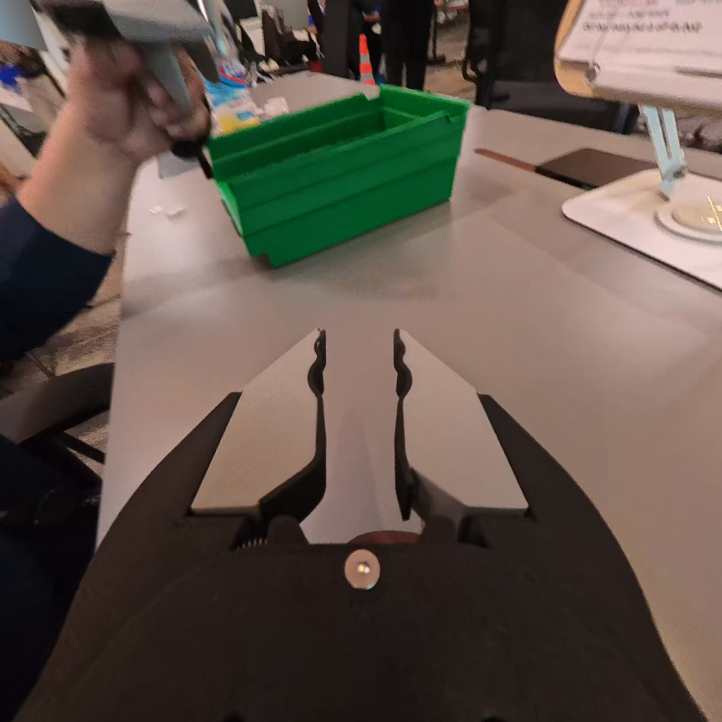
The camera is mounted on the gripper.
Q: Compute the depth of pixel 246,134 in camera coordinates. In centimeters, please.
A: It's 42.8 cm away.
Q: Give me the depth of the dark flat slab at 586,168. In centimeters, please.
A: That's 41.9 cm.
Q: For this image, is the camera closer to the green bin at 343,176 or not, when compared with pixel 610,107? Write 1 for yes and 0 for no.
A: 1
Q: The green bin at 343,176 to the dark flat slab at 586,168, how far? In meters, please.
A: It's about 0.349 m.
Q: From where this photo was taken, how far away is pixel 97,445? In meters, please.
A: 1.170 m.
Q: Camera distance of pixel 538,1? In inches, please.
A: 37.2 in, roughly.
